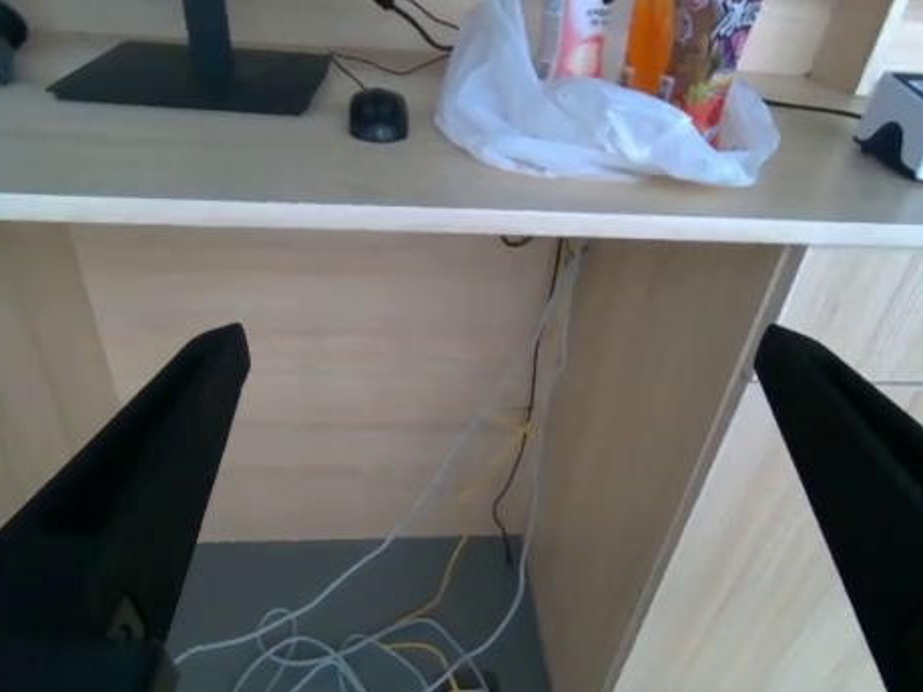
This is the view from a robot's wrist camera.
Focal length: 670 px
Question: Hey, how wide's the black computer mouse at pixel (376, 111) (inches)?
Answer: Maybe 1.9 in.

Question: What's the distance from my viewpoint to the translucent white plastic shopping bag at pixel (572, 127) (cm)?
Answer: 50.0 cm.

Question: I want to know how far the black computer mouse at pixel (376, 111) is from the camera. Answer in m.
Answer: I'd estimate 0.566 m.

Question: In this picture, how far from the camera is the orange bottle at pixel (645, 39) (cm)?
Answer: Roughly 60.2 cm.

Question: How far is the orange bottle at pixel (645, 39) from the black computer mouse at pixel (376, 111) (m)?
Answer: approx 0.256 m

